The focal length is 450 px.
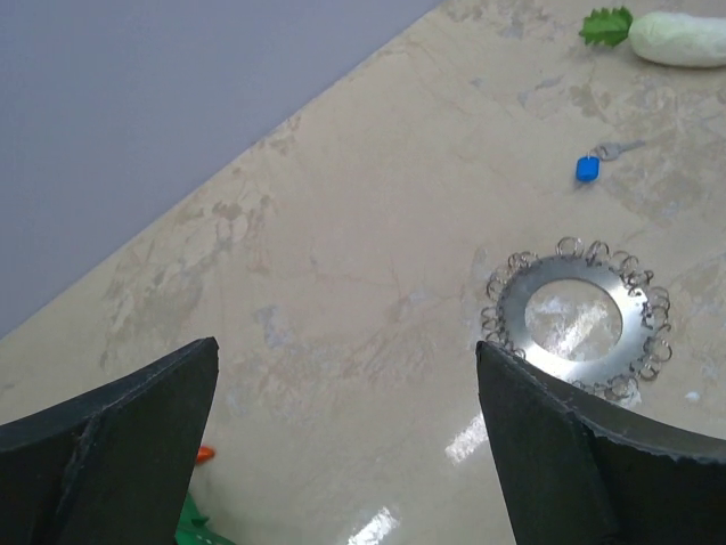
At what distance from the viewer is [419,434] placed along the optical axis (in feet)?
1.31

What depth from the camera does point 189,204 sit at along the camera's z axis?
24.57 inches

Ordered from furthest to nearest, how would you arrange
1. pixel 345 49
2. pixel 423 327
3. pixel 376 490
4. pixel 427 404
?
pixel 345 49
pixel 423 327
pixel 427 404
pixel 376 490

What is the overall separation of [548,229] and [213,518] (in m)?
0.44

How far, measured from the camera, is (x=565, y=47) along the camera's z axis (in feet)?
1.95

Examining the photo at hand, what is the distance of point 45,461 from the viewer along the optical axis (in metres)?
0.07

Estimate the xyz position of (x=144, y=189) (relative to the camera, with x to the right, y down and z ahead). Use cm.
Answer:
(-29.2, -11.0, 59.4)

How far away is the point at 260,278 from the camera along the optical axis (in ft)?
1.74

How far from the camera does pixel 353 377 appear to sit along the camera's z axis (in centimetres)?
44.2

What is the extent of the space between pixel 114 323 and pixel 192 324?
0.370 ft

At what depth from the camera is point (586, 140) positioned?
1.678 ft

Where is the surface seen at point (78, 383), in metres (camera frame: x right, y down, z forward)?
(-0.335, 0.131, 0.521)

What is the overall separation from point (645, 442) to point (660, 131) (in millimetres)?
548

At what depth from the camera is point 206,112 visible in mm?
586

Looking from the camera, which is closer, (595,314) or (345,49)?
(595,314)

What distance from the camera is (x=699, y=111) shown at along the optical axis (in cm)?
49.3

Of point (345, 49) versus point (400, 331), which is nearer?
point (400, 331)

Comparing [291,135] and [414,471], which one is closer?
[414,471]

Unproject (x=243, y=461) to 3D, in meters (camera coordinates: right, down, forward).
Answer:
(-0.116, 0.182, 0.428)

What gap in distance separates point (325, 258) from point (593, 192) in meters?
0.31

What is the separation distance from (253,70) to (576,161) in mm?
424

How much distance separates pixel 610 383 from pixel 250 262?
0.41 meters

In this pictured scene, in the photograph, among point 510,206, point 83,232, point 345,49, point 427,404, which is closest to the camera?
point 427,404
